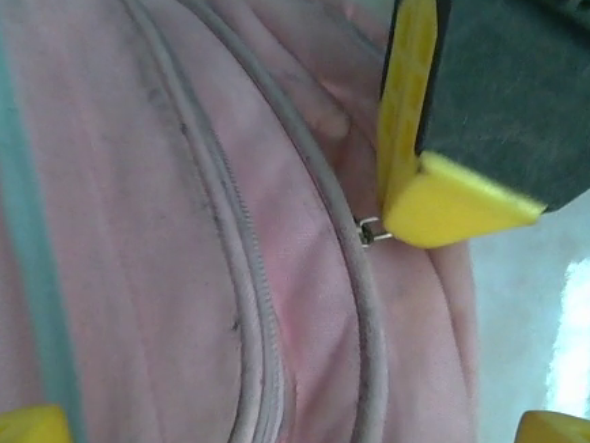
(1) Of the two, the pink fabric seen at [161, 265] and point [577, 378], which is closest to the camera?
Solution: the pink fabric seen at [161, 265]
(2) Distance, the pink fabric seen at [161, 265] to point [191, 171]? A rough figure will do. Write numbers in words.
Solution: three centimetres
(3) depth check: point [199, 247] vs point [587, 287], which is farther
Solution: point [587, 287]
